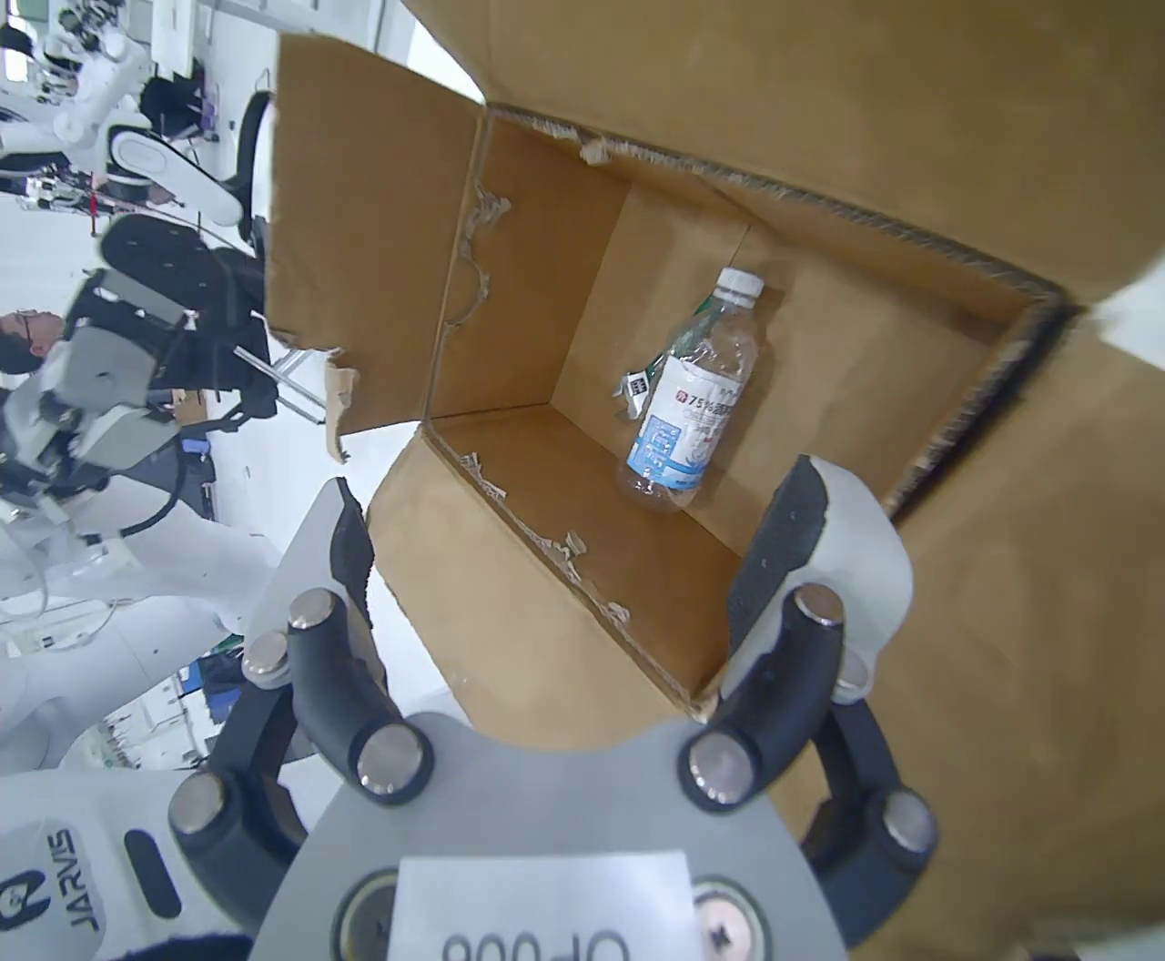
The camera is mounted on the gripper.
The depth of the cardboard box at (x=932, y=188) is 10.2 centimetres.
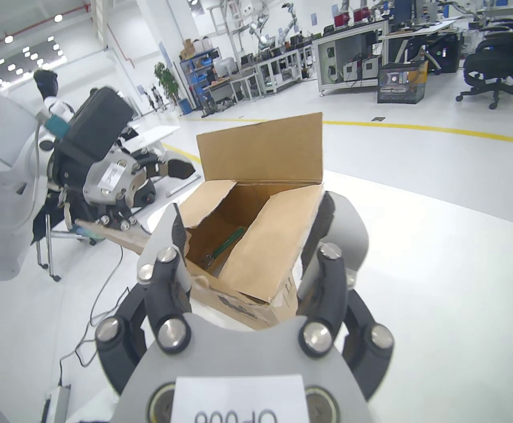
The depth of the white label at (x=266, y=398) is 4.5 centimetres.
